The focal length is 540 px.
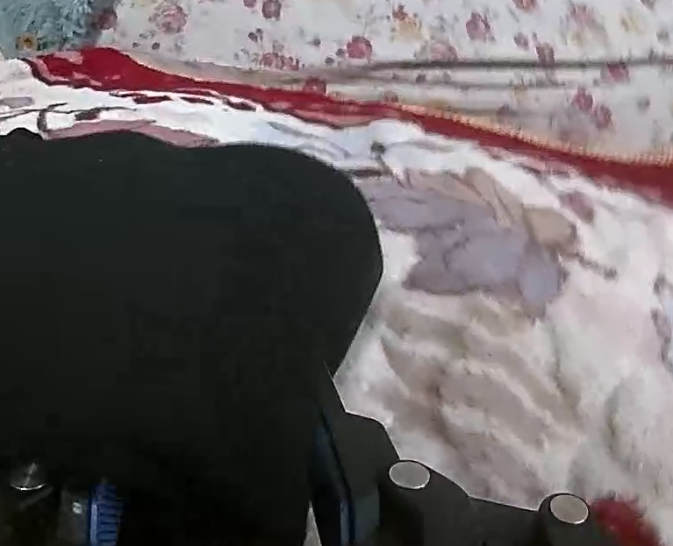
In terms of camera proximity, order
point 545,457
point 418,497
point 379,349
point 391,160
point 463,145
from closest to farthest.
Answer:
1. point 418,497
2. point 545,457
3. point 379,349
4. point 391,160
5. point 463,145

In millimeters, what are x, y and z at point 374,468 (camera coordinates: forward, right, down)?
(88, 8, 33)

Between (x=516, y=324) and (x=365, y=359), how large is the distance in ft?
0.195

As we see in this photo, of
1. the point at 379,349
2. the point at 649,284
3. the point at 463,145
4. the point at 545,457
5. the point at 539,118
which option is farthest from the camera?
the point at 539,118

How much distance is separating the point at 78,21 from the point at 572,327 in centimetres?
50.4

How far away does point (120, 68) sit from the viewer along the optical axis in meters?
0.454

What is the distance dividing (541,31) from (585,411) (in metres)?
0.410

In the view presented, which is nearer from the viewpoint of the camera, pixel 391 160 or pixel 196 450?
pixel 196 450

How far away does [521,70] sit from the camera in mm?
458

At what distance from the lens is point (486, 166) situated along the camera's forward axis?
0.324 meters

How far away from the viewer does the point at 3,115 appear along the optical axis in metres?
0.282

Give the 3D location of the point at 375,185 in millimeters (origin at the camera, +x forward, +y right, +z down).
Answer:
(269, 20, -43)

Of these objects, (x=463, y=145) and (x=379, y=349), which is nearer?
(x=379, y=349)

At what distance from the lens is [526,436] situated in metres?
0.150

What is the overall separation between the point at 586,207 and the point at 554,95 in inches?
8.21

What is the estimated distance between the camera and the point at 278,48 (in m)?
0.472

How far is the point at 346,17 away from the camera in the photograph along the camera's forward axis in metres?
0.462

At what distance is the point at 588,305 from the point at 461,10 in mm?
356

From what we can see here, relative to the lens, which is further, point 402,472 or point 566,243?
point 566,243

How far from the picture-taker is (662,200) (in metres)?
0.388

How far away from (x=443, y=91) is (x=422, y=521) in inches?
17.88

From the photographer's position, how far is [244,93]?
419mm

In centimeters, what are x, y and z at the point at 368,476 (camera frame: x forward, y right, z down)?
(8.6, 0.7, 3.3)
